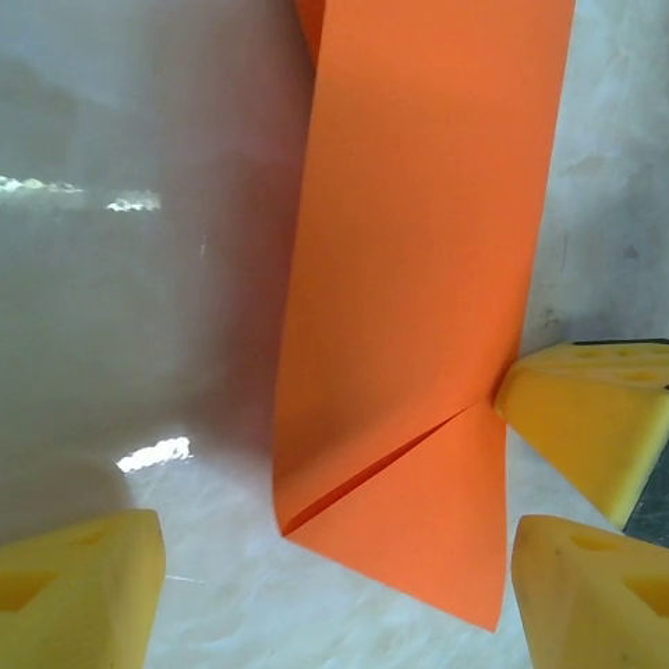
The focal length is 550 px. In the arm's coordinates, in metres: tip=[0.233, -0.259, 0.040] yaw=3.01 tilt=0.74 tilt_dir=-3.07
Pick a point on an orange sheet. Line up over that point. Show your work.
Orange sheet: at (435, 98)
Going straight down, the gripper lands at: (254, 475)
Gap right in the image: about 0.044 m
Gap up in the image: about 0.073 m
Image right, in the arm's axes = (cos(yaw), sin(yaw)) = (cos(3.01), sin(3.01)) = (-0.991, 0.131)
Image up, in the arm's axes = (-sin(yaw), cos(yaw)) = (-0.131, -0.991)
Move = gap right * image right + gap up * image up = 0.044 * (-0.991, 0.131) + 0.073 * (-0.131, -0.991) = (-0.053, -0.067) m
New position = tip + move = (0.233, -0.259) + (-0.053, -0.067) = (0.180, -0.326) m
Length of the move = sqrt((-0.053)^2 + (-0.067)^2) = 0.085 m
Already lined up (within 0.02 m)? 0.085 >= 0.02, so no
